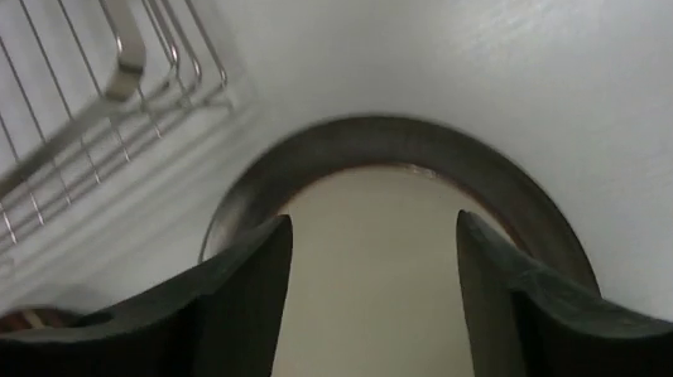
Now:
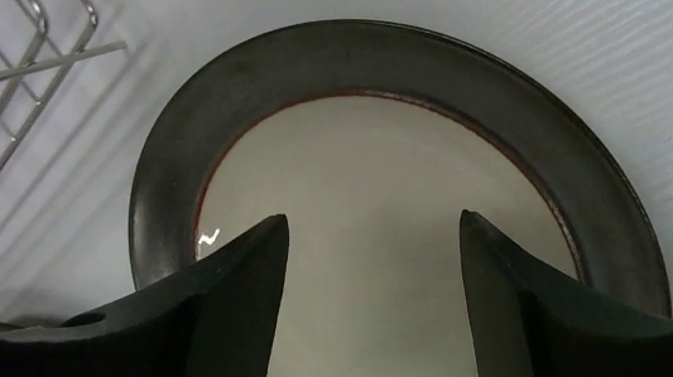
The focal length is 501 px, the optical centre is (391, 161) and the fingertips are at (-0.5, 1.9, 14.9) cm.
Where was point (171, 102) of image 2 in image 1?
[260, 155]
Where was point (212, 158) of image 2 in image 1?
[282, 200]
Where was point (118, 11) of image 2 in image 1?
[233, 80]
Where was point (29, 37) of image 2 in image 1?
[163, 76]
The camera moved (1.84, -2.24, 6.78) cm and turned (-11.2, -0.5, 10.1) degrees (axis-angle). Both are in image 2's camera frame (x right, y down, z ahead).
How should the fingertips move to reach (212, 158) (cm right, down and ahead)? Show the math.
Match in image 1: (282, 200)
Lens distortion: small
Without the rotation = (282, 200) rotated by (11.2, 0.5, -10.1) degrees = (286, 120)
Disparity in x = 286 − 212 = 74 px
Pixels from centre = 286 − 391 = -105 px
Depth = (focal length × move right − pixels from centre × move ahead) ÷ disparity = (501 × 1.84 − (-105) × 6.78) ÷ 74 = (921.84 − (-711.9)) ÷ 74 = 1633.74 ÷ 74 = 22.1 cm
Right of the camera = (x − centre x) × depth ÷ focal length = (212 − 391) × 22.1 ÷ 501 = -7.9 cm
Down from the camera = (y − centre y) × depth ÷ focal length = (158 − 161) × 22.1 ÷ 501 = -0.1 cm
From the fingertips = (right, down, depth) − fingertips = (-7.9, -0.1, 22.1) − (-0.5, 1.9, 14.9) = (-7.4, -2.0, 7.2) cm
Would the fingertips close on that exact spot? no
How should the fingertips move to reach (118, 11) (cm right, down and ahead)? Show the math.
Match in image 1: (233, 80)
Lens distortion: small
Without the rotation = (233, 80) rotated by (11.2, 0.5, -10.1) degrees = (209, 7)
Disparity in x = 209 − 118 = 91 px
Pixels from centre = 209 − 391 = -182 px
Depth = (focal length × move right − pixels from centre × move ahead) ÷ disparity = (501 × 1.84 − (-182) × 6.78) ÷ 91 = (921.84 − (-1233.96)) ÷ 91 = 2155.8 ÷ 91 = 23.7 cm
Right of the camera = (x − centre x) × depth ÷ focal length = (118 − 391) × 23.7 ÷ 501 = -12.9 cm
Down from the camera = (y − centre y) × depth ÷ focal length = (11 − 161) × 23.7 ÷ 501 = -7.1 cm
From the fingertips = (right, down, depth) − fingertips = (-12.9, -7.1, 23.7) − (-0.5, 1.9, 14.9) = (-12.4, -9.0, 8.8) cm
Would the fingertips close on that exact spot? no
